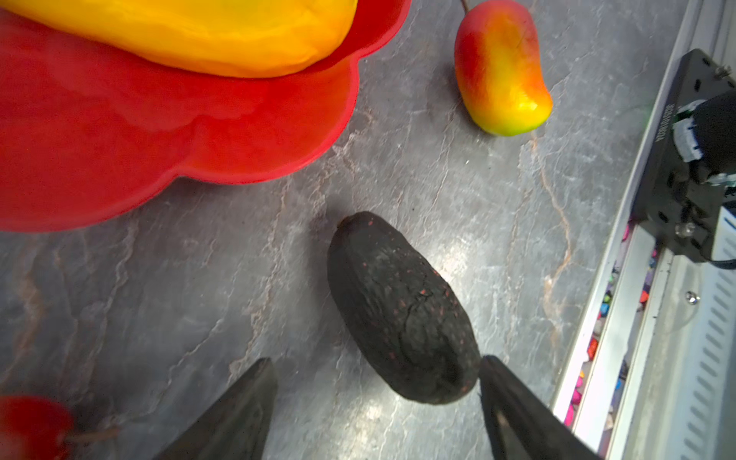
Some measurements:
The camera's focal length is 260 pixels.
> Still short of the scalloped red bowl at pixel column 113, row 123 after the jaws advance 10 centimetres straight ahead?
No
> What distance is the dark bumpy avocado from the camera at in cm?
10 centimetres
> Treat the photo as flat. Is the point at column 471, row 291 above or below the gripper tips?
Above
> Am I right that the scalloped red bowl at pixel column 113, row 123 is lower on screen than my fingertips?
No
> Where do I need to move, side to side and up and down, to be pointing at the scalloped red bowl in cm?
13 centimetres to the left, 7 centimetres up
